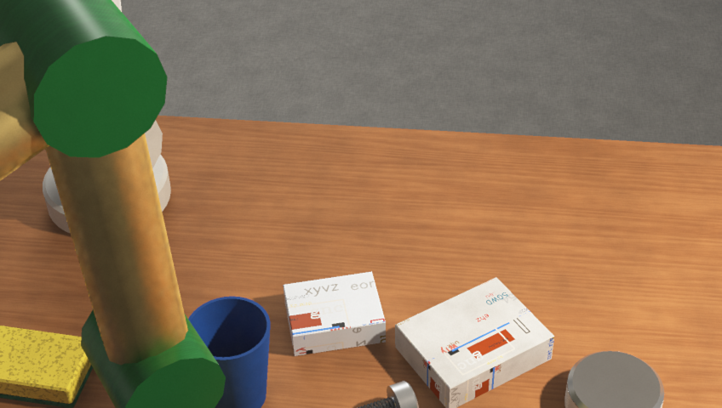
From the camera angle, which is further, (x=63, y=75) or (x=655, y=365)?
(x=655, y=365)

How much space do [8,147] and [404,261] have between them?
60.9 cm

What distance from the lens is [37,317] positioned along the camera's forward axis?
1151 millimetres

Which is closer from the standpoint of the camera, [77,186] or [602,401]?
[77,186]

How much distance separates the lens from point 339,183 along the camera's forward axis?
1.293m

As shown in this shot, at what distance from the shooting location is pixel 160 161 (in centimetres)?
127.4

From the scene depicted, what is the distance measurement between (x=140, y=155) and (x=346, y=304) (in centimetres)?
42.5

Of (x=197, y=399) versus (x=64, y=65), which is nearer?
(x=64, y=65)

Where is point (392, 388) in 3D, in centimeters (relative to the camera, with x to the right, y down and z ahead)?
(2.8, 16.5, 102.4)

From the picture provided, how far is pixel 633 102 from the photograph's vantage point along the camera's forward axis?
8.721ft

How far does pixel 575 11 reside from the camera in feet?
9.685

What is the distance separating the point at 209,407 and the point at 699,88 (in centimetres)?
207.4

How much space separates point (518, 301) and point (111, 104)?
54.9cm

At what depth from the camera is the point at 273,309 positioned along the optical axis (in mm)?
1150

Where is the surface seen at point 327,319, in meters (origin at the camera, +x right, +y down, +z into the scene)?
(-0.032, 0.110, 1.099)

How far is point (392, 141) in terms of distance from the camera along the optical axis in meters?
1.346

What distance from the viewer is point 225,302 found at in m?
1.034
